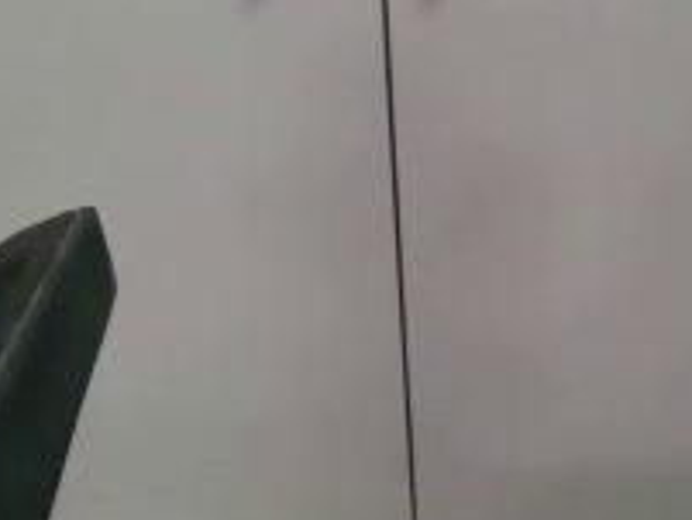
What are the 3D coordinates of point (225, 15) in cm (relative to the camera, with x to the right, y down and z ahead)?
(-5.7, -11.3, 53.3)

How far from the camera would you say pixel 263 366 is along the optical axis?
0.664 m

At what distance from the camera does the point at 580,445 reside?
686 mm

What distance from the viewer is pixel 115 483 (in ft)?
2.414

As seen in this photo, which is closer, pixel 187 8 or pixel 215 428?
pixel 187 8

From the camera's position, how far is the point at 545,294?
617 mm

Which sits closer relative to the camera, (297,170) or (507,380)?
(297,170)

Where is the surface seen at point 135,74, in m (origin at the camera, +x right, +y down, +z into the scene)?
(-0.102, -0.089, 0.555)

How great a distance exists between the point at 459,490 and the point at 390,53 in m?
0.310

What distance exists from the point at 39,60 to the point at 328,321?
20.8cm

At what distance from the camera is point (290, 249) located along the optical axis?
0.612 m

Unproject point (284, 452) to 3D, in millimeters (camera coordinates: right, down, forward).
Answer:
(-40, 122, 708)

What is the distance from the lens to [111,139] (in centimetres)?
57.9

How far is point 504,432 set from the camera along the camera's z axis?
26.95 inches

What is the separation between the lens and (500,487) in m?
0.715

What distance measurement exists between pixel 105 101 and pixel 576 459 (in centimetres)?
35.7

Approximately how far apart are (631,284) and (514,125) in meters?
0.121

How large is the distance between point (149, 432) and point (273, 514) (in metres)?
0.103

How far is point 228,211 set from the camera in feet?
1.968

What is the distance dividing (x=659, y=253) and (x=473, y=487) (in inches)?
8.41
